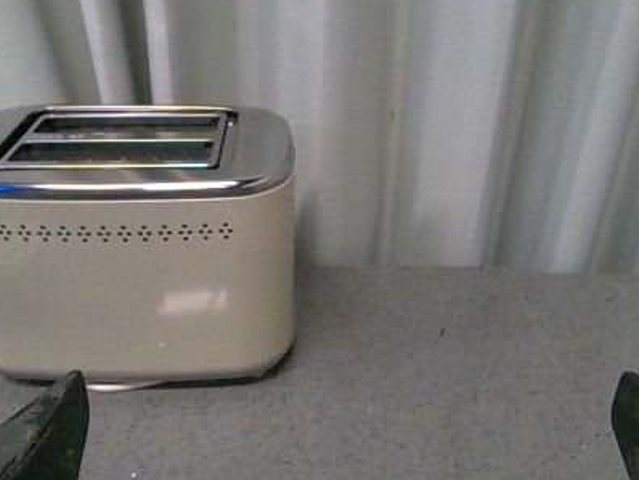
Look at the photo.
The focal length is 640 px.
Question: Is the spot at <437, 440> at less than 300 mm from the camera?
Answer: No.

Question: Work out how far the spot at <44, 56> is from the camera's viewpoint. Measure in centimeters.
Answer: 56.4 cm.

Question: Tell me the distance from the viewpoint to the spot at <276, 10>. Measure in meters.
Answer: 0.586 m.

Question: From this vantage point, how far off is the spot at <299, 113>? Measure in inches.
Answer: 24.4 in.

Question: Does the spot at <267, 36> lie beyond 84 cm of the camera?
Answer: No.

